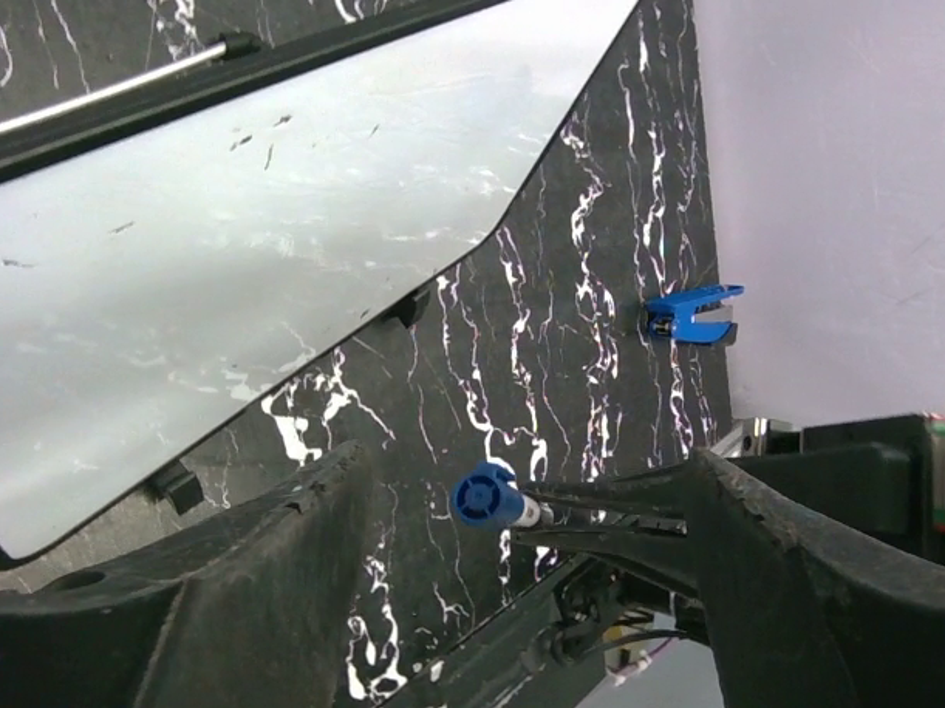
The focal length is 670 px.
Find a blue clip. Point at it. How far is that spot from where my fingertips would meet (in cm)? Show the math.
Where the fingertips would meet: pixel (524, 457), depth ≈ 14.9 cm
Blue clip: pixel (672, 309), depth ≈ 61.9 cm
Ahead = object depth - fingertip depth = 61.9 - 14.9 = 47.0 cm
Right of the fingertips ≈ 12.8 cm
Down from the fingertips ≈ -8.0 cm
Distance = √(ahead² + right² + down²) = √(47.0² + 12.8² + (-8.0)²) = 49.4 cm
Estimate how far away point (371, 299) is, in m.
0.34
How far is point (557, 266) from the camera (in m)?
0.53
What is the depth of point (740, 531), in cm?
10.2
